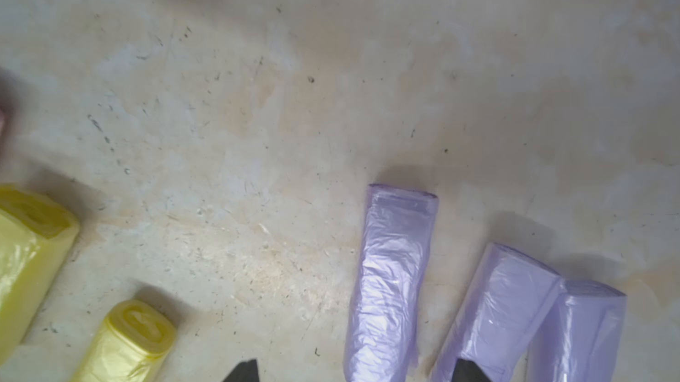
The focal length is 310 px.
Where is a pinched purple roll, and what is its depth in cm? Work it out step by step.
Position in the image: (402, 211)
Opposite edges: (354, 286), (417, 295)
Apparent span = √((417 - 354)² + (295 - 286)²) = 64 px
Physical span ≈ 3.2 cm
Depth = focal length × physical span / apparent span = 310 × 3.2 / 64 = 15.5 cm
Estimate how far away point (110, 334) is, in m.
0.166
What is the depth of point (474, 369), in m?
0.087
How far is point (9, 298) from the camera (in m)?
0.158
